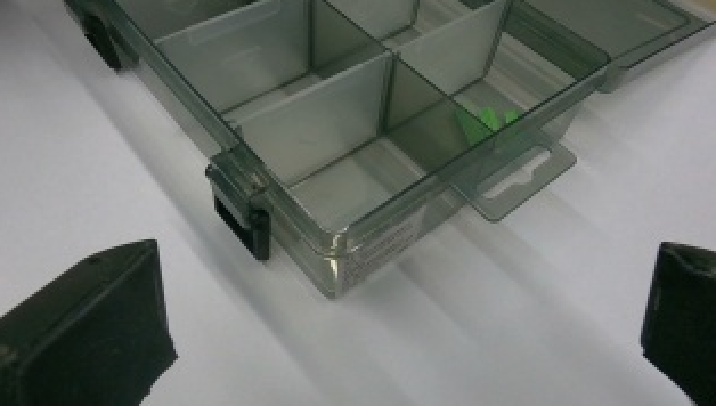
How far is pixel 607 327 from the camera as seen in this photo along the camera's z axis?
16.1 centimetres

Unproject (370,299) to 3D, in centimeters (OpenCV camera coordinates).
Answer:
(0.4, 3.2, 16.1)

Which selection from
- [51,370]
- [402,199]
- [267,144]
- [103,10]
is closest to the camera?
[51,370]

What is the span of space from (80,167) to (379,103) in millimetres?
114

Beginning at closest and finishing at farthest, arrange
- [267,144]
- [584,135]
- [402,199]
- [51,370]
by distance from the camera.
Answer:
[51,370]
[402,199]
[267,144]
[584,135]

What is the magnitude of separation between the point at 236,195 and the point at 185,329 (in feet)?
0.148

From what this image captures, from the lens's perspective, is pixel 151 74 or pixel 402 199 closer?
pixel 402 199

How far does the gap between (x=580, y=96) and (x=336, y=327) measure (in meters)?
0.116

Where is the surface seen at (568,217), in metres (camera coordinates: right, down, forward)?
(0.080, 0.006, 0.187)

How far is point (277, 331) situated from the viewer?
0.153 meters

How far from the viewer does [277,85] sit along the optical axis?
0.217 m

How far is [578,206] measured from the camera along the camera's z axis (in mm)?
191

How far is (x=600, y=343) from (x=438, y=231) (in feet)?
0.211

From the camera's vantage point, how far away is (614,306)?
0.542 ft

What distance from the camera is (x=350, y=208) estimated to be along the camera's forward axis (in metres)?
0.181

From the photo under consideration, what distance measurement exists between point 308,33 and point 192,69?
52 millimetres

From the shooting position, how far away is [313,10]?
0.198m

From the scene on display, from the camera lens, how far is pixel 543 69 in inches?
8.13

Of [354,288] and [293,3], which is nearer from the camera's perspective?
[354,288]

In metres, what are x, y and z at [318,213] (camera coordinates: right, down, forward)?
(-0.014, 0.004, 0.179)

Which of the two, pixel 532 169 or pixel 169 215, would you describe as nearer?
pixel 532 169

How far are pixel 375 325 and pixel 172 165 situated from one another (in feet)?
0.323

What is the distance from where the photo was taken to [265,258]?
0.162 m
